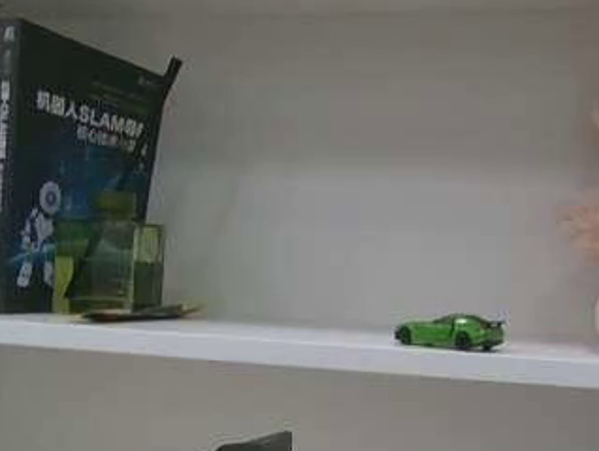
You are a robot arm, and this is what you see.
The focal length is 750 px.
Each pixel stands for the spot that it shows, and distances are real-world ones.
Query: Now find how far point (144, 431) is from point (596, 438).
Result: 481 millimeters.
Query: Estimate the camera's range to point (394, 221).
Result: 751 millimeters.
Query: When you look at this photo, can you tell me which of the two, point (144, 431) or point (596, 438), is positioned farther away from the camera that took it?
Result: Point (144, 431).
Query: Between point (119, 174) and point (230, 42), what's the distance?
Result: 184 millimeters.
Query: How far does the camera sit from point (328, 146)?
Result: 784 millimeters.
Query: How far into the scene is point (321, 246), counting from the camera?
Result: 777 millimeters.
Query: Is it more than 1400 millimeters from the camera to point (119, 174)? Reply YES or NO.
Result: NO.
